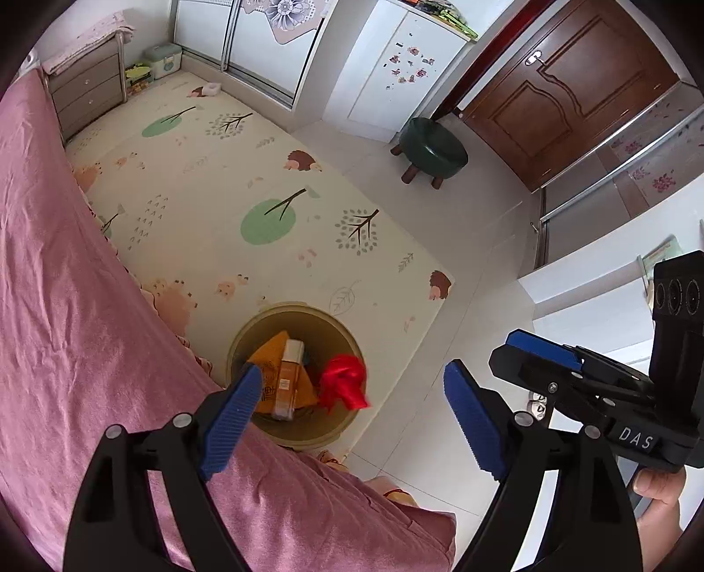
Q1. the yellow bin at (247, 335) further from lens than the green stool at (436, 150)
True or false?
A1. False

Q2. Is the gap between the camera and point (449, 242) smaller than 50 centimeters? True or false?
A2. False

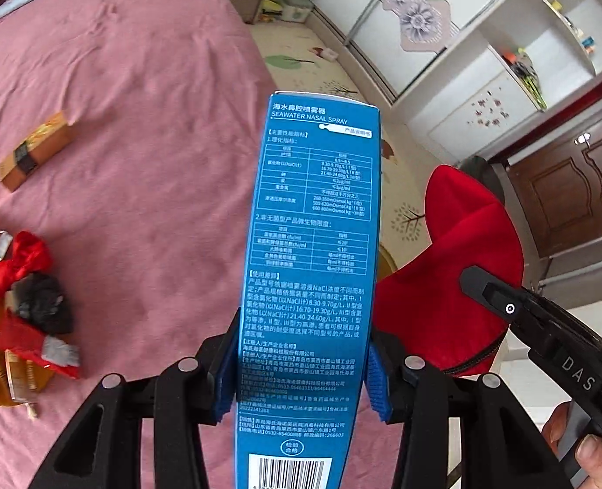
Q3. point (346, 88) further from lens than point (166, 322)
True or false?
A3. True

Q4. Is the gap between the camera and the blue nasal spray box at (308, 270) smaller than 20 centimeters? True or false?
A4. True

